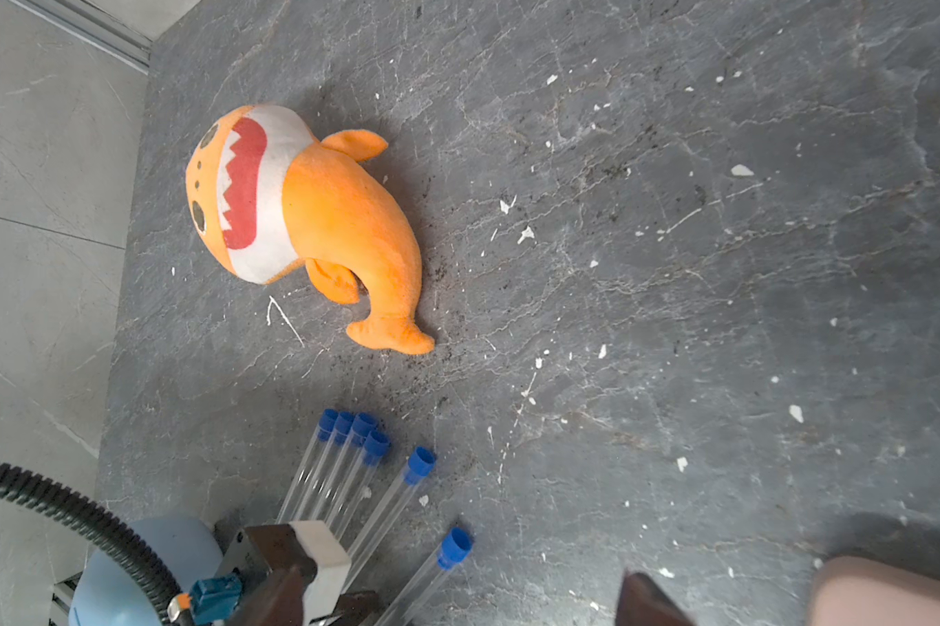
Q: How far is the tube at pixel (320, 435) beyond where the jaws currently end, along the gripper axis in inches? Just the number.
A: 8.4
Q: Project the fingertip-to-blue stopper at pixel (457, 541) vector onto the approach axis: how long is it in inches? Just the number.
A: 5.0
Q: Looking at the image, is the orange shark plush at pixel (288, 205) situated on the gripper's left or right?
A: left
Q: Forward gap along the gripper's axis between gripper tips and the orange shark plush at pixel (288, 205) in inches? Just the number.
A: 9.3
